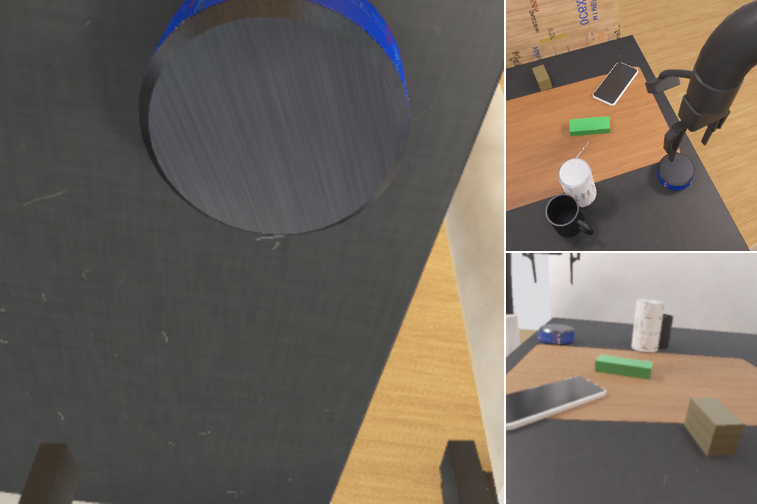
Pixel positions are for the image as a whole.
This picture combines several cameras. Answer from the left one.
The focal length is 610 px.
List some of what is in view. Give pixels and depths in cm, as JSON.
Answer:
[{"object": "can", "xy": [277, 103], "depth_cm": 18.1}]

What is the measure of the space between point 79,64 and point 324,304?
14.9 centimetres

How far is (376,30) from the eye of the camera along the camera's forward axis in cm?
17.5

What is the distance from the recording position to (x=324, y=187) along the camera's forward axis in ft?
0.655

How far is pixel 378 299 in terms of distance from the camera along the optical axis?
283mm

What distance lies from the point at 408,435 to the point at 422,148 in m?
2.028

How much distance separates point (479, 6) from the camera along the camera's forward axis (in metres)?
0.189

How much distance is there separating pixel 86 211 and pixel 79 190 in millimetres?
11

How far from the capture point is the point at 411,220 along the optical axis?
0.817ft

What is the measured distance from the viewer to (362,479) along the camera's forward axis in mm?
2316

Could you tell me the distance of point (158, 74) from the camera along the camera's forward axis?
0.180m

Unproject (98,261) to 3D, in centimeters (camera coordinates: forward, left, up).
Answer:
(28.5, 7.0, -0.4)

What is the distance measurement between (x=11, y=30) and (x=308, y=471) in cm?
31.1

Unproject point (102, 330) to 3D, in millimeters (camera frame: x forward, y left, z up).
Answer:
(319, 77, -41)

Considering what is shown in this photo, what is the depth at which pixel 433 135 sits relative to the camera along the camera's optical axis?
221mm
